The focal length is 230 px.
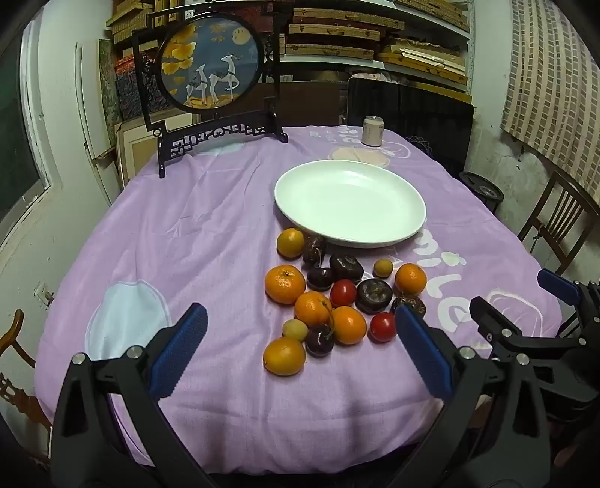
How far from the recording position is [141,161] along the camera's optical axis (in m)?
1.183

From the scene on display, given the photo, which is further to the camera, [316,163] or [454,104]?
[454,104]

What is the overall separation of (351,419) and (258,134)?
2.447 ft

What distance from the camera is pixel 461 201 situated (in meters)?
0.418

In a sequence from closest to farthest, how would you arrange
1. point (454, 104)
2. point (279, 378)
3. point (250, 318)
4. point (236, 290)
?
point (279, 378)
point (250, 318)
point (236, 290)
point (454, 104)

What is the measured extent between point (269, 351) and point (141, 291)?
0.194 meters

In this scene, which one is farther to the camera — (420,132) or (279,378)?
(420,132)

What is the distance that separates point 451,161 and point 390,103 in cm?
65.8

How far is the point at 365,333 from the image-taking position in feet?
0.687

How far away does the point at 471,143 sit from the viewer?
1307 millimetres

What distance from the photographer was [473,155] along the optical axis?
131.7cm

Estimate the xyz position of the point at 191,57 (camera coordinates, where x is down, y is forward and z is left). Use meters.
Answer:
(-0.471, 0.410, 0.282)

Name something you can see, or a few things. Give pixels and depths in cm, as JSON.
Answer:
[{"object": "drink can", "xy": [372, 130], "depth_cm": 62.0}, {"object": "black stand", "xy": [210, 68], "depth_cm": 45.9}, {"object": "empty white plate", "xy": [351, 203], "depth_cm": 39.7}]

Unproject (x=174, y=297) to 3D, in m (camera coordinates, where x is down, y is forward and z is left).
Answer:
(0.071, 0.242, 0.151)

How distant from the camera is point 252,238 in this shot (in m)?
0.330

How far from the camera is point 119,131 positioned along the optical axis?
3.385ft

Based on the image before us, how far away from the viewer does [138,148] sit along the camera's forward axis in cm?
113.4

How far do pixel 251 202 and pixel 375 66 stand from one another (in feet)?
4.386
